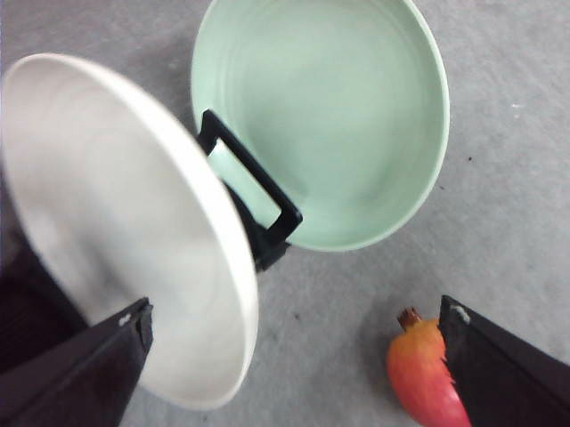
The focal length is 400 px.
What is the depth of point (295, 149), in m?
0.319
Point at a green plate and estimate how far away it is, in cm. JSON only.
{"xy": [329, 86], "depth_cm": 28.9}
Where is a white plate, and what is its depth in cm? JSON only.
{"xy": [129, 218], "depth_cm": 24.9}
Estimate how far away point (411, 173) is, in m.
0.262
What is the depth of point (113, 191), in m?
0.247
